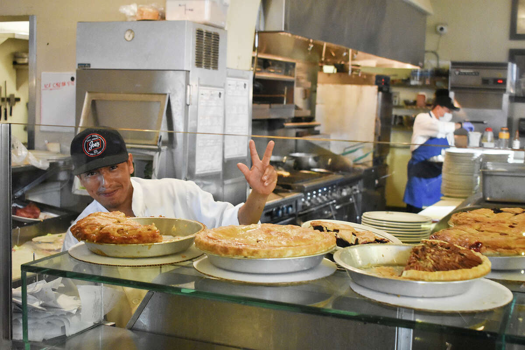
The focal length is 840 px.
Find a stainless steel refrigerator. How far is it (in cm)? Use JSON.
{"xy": [167, 98], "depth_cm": 440.9}
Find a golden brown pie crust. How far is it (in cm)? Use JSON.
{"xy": [264, 241], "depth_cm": 172.5}
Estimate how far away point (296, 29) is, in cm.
511.3
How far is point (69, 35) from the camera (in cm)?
539.0
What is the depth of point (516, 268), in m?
1.746
